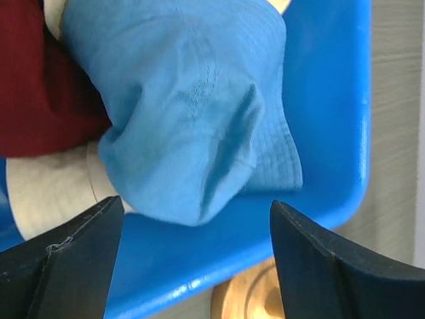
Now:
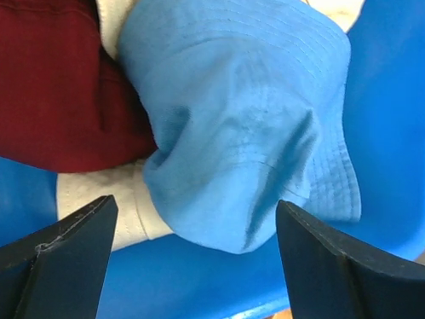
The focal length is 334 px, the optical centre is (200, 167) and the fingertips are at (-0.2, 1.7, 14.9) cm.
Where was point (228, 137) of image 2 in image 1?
[179, 111]
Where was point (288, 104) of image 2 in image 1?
[233, 78]
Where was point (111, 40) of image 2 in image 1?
[54, 19]
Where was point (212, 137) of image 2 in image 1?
[164, 112]
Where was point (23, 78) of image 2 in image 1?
out of view
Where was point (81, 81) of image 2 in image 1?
[26, 61]
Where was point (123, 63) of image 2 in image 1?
[70, 42]
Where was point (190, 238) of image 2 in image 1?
[148, 213]
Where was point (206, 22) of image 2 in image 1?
[152, 1]
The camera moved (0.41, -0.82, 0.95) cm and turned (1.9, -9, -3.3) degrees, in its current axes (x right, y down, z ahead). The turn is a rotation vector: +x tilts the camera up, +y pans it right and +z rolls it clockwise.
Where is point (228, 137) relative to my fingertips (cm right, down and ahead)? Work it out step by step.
Same point in image 1: (179, 111)
Lens distortion: small
Without the rotation = (179, 111) rotated by (-1.9, 9, 3.3) degrees = (234, 123)
Disparity in y = 123 − 137 = -14 px
Pixels from centre = 123 − 167 = -44 px
Depth = (focal length × move down − pixels from centre × move ahead) ÷ disparity = (334 × (-0.82) − (-44) × 0.95) ÷ (-14) = (-273.88 − (-41.8)) ÷ (-14) = -232.08 ÷ (-14) = 16.6 cm
Right of the camera = (x − centre x) × depth ÷ focal length = (228 − 200) × 16.6 ÷ 334 = 1.4 cm
Down from the camera = (y − centre y) × depth ÷ focal length = (137 − 167) × 16.6 ÷ 334 = -1.5 cm
Offset = (right, down, depth) − fingertips = (1.4, -1.5, 16.6) − (-0.2, 1.7, 14.9) = (1.6, -3.2, 1.7) cm
Would closing now pinch that exact spot? no
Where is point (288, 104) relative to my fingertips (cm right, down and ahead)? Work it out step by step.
Same point in image 1: (233, 78)
Lens distortion: small
Without the rotation = (233, 78) rotated by (-1.9, 9, 3.3) degrees = (292, 91)
Disparity in y = 91 − 104 = -13 px
Pixels from centre = 91 − 167 = -76 px
Depth = (focal length × move down − pixels from centre × move ahead) ÷ disparity = (334 × (-0.82) − (-76) × 0.95) ÷ (-13) = (-273.88 − (-72.2)) ÷ (-13) = -201.68 ÷ (-13) = 15.5 cm
Right of the camera = (x − centre x) × depth ÷ focal length = (288 − 200) × 15.5 ÷ 334 = 4.1 cm
Down from the camera = (y − centre y) × depth ÷ focal length = (104 − 167) × 15.5 ÷ 334 = -2.9 cm
Offset = (right, down, depth) − fingertips = (4.1, -2.9, 15.5) − (-0.2, 1.7, 14.9) = (4.3, -4.6, 0.6) cm
Would closing now pinch that exact spot? no
